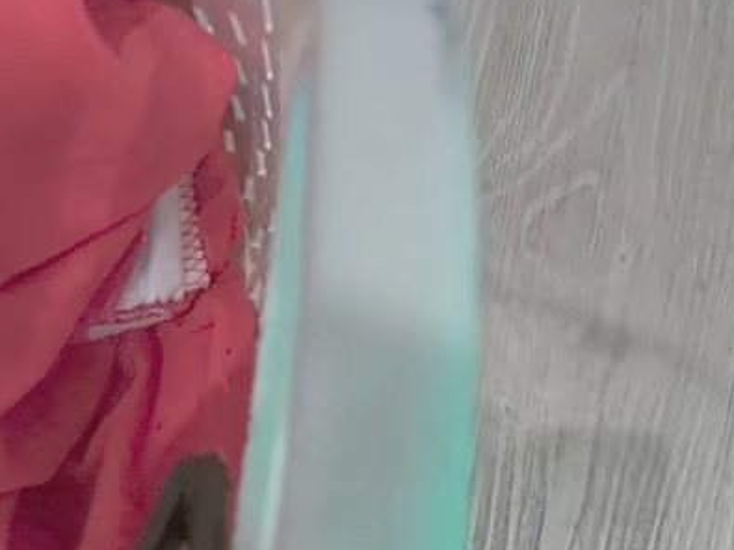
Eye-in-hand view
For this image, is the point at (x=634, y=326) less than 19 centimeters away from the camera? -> no
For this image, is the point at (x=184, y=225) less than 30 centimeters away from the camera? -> yes
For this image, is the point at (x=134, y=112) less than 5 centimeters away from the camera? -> no
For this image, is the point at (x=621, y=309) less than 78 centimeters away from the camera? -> yes
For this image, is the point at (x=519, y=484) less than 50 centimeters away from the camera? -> yes
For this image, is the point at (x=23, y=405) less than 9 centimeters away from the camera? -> no
